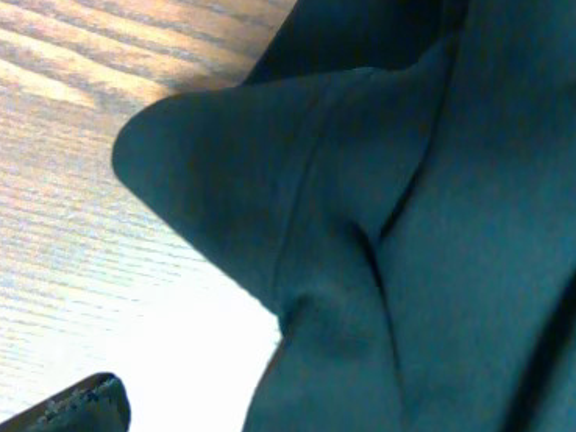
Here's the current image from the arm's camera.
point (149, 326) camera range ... 8.6 inches
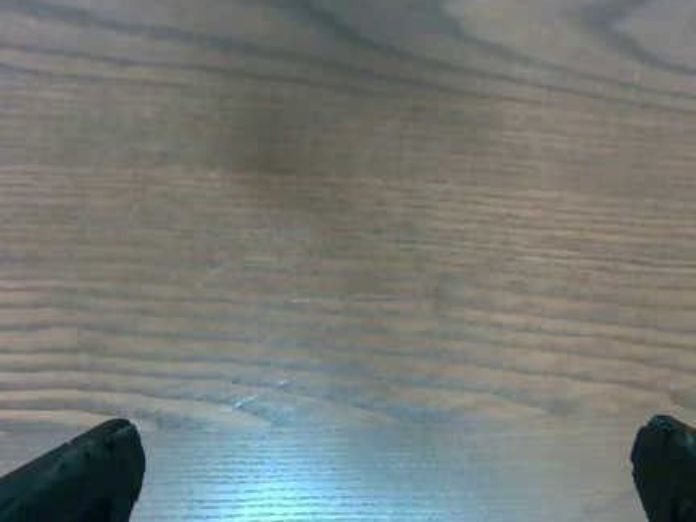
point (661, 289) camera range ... 12.3 inches
